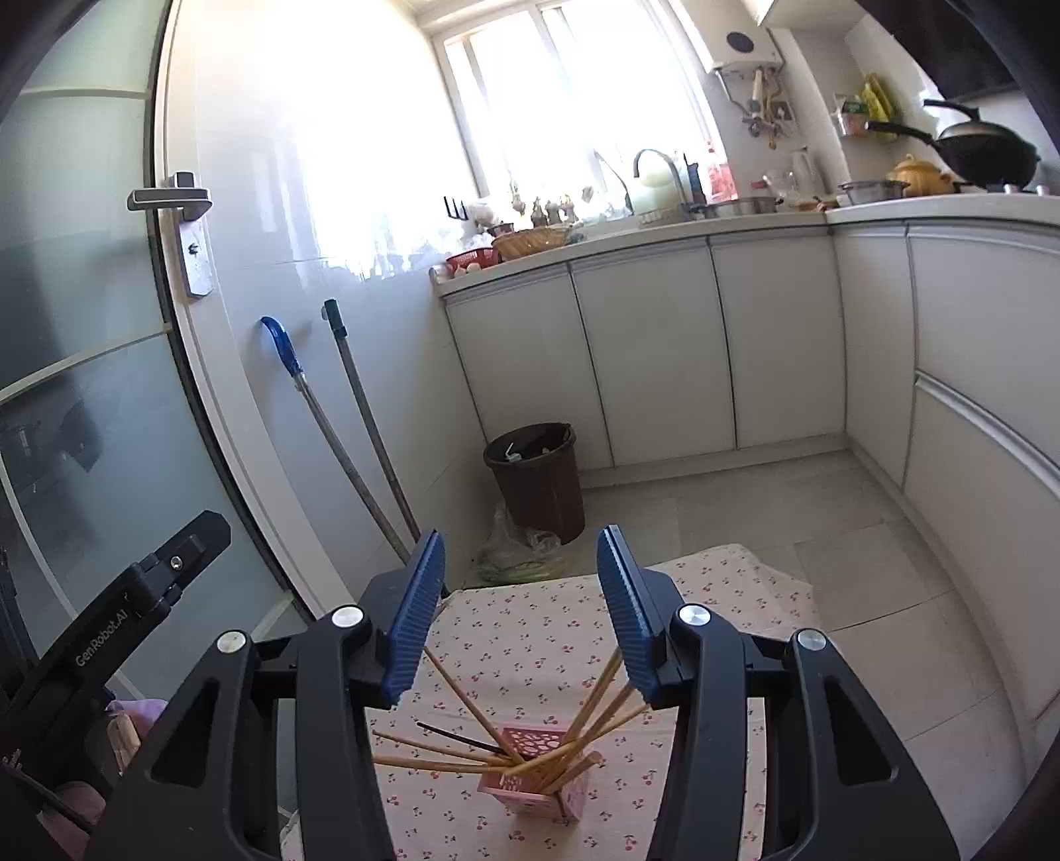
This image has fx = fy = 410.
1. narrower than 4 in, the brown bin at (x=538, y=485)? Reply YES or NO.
NO.
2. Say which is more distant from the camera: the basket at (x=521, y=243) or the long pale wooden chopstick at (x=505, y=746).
basket
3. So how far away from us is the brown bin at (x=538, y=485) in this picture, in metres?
1.047
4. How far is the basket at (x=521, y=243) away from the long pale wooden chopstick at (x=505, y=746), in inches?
48.7
